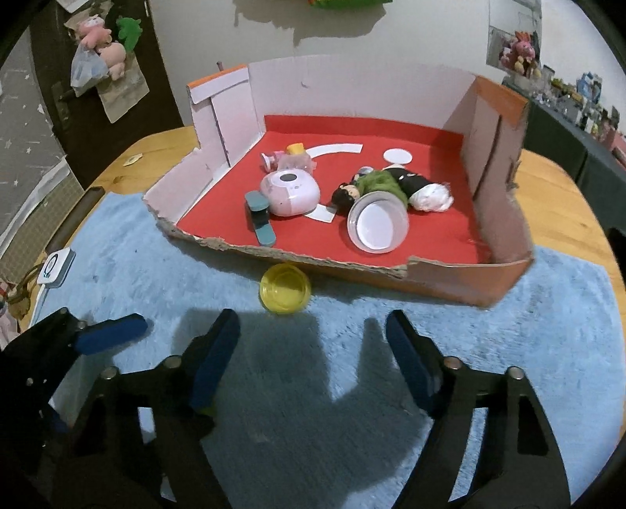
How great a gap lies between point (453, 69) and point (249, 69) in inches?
9.29

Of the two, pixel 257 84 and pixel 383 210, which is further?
pixel 257 84

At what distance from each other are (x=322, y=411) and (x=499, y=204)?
176 millimetres

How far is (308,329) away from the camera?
0.439 feet

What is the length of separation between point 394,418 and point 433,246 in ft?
0.36

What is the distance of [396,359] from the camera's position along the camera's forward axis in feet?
0.31

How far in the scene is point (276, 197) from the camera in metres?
0.17

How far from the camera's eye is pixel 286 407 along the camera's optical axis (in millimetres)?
106

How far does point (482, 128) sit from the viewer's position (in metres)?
0.16

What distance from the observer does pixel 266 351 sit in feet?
0.42

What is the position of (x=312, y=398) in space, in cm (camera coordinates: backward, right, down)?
(-10.9, 0.0, 7.7)

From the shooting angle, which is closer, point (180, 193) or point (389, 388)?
point (389, 388)

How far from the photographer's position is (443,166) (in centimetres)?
21.6

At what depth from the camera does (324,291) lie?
0.15m

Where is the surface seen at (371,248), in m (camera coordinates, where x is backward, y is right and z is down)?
(-0.152, 0.039, -0.001)

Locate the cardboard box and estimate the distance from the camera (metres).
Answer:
[497, 274], 0.091 metres

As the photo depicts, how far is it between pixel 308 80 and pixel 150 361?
31.2 centimetres

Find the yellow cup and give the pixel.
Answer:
(285, 288)
